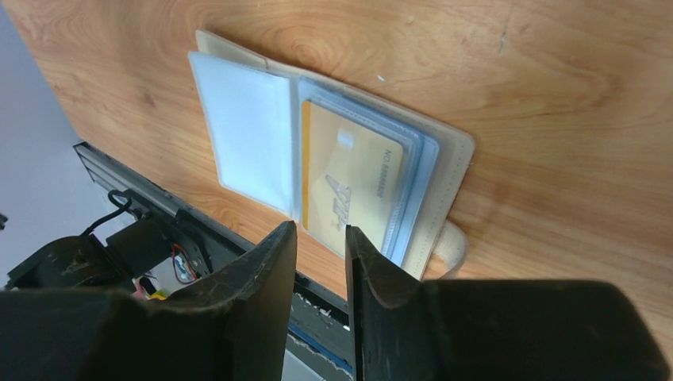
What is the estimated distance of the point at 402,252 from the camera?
162 mm

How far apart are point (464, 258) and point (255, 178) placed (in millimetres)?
130

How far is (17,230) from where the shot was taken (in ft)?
1.885

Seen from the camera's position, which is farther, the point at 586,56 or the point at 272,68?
the point at 272,68

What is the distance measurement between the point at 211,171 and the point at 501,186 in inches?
8.89

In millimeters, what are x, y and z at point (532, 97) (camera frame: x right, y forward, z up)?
(60, 103, 28)

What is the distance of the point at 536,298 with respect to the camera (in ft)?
0.108

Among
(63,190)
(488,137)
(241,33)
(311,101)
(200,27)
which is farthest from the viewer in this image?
(63,190)

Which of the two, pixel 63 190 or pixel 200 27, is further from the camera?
pixel 63 190

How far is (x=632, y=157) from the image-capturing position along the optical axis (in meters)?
0.094

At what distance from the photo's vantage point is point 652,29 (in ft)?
0.261

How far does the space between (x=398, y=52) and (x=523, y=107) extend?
0.153 feet

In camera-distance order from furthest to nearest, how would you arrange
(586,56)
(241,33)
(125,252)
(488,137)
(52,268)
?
(125,252), (52,268), (241,33), (488,137), (586,56)

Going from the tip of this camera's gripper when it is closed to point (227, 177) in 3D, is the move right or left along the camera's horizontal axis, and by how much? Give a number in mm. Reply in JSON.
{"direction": "left", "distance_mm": 65}

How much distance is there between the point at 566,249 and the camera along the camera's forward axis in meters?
0.119

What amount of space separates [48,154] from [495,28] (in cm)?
71.2

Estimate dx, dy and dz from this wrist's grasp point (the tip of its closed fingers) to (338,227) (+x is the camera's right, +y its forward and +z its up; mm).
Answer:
(9, 35, -3)

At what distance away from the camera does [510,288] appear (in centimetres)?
3.3

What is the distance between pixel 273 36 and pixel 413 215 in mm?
104

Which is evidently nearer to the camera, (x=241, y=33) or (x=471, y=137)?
(x=471, y=137)

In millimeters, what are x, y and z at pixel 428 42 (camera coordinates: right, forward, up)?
(32, 114, 49)

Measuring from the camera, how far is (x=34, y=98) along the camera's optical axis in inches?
20.97

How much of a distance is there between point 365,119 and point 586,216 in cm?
8.3

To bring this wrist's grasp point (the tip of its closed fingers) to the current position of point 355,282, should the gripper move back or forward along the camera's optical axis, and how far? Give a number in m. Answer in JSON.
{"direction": "back", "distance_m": 0.060}

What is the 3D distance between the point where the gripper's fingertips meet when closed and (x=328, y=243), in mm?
52

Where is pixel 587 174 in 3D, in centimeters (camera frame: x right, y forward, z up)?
(7.8, 10.3, 0.4)

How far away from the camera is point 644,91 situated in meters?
0.086
